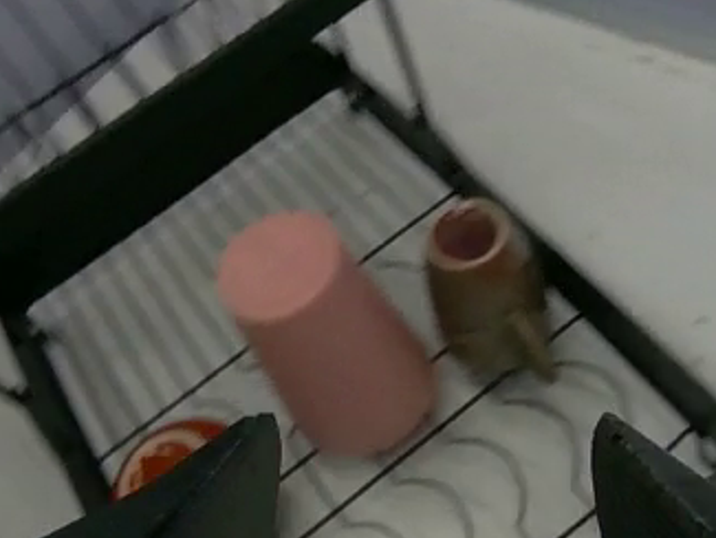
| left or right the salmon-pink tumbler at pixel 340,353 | Left |
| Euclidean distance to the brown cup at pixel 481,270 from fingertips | 0.271 m |
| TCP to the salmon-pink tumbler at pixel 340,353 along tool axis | 0.162 m |
